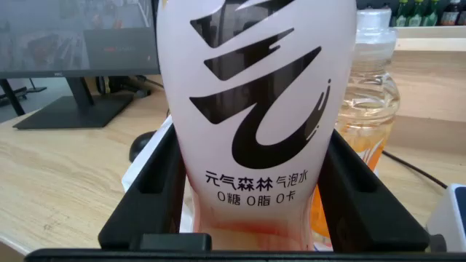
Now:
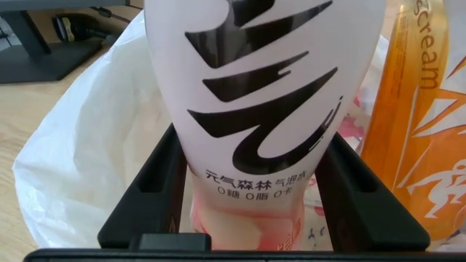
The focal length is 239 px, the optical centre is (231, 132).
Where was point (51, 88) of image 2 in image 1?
[98, 133]
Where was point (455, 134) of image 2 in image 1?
hidden
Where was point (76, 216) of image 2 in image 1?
hidden
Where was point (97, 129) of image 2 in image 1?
hidden
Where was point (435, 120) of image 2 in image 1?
hidden
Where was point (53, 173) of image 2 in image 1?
hidden
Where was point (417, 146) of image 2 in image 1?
hidden
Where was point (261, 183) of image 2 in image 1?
moved
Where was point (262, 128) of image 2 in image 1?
moved
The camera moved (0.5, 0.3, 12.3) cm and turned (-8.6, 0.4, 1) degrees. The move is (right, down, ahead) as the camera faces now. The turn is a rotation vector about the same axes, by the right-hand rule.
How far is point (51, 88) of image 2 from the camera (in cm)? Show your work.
Same point in image 1: (98, 133)
Lens distortion: small
Corrected for the turn = (98, 133) rotated by (8.6, -0.4, -1) degrees = (94, 99)
Parallax in x = 94 - 51 = 43 px
Pixels from centre = 94 - 231 = -137 px
Depth = (focal length × move right - pixels from centre × move ahead) / parallax = (239 × 0.5 - (-137) × 12.3) / 43 = (119.5 - (-1685.1)) / 43 = 1804.6 / 43 = 42.0 cm
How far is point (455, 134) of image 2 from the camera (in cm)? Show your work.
Same point in image 1: hidden, so can't triangulate
Depth by eye ≈ 10.5 cm
